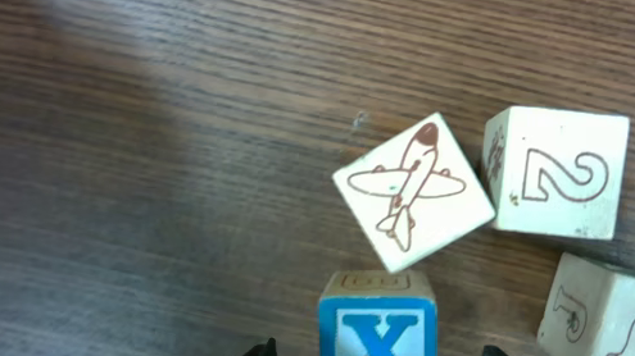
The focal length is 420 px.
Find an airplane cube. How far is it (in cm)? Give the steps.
Location: (411, 188)
Edge pixels: (362, 226), (468, 163)
Size in the image = sqrt((468 - 362)**2 + (226 - 163)**2) = 123 px
Real size ~ 3.0 cm
Depth = focal length * real size / size in the image = 420 * 3.0 / 123 = 10.2 cm
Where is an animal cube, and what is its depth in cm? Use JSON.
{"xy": [627, 327], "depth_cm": 10.2}
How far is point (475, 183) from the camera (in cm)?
10.0
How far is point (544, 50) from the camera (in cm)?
12.6
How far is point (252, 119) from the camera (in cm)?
13.1
